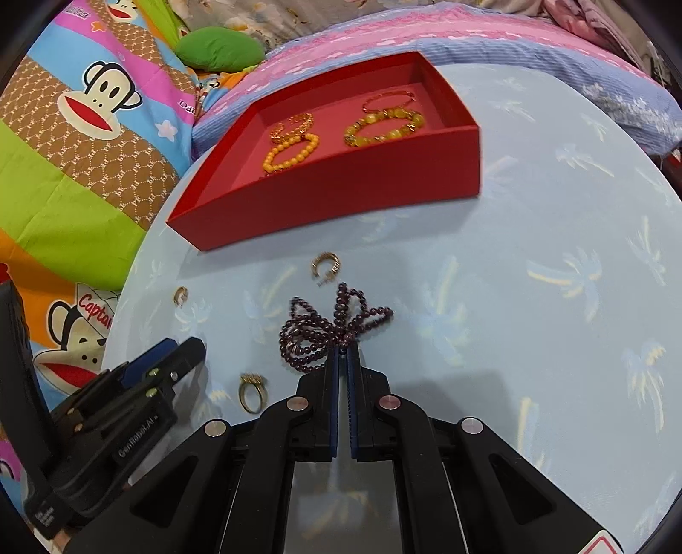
**Question:** Distance of the spot at pixel (435,149) from the lens? A rough figure will do. Reply in plain English.
**Answer:** That's 12cm.

**Question:** Depth-wise, the spot at pixel (335,264) or the spot at pixel (203,272): which comes first? Reply in plain English.
**Answer:** The spot at pixel (335,264) is closer to the camera.

**Question:** What's the z-distance of the spot at pixel (157,275) from the camera? A rough figure will do. Reply in plain English.
**Answer:** About 25cm from the camera.

**Question:** Distance from camera to the spot at pixel (379,209): does it exceed 13cm?
**Answer:** yes

**Question:** Distance of the spot at pixel (157,275) relative to the spot at pixel (203,272)? A rough figure will do. Reply in plain English.
**Answer:** About 10cm.

**Question:** Report the depth value at the spot at pixel (175,217). A rough figure will do. Reply in plain English.
**Answer:** Looks like 18cm.

**Question:** Is the spot at pixel (271,293) less than 10cm away from where the picture was taken?
**Answer:** no

